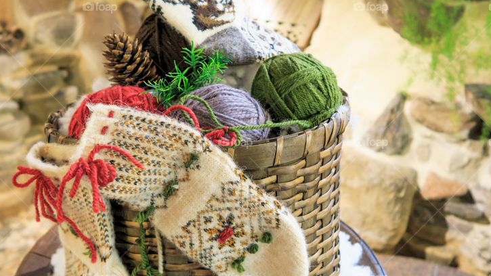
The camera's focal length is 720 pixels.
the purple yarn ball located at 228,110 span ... 8.3 cm
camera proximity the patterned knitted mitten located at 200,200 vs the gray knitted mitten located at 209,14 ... the patterned knitted mitten
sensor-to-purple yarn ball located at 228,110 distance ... 69.8 cm
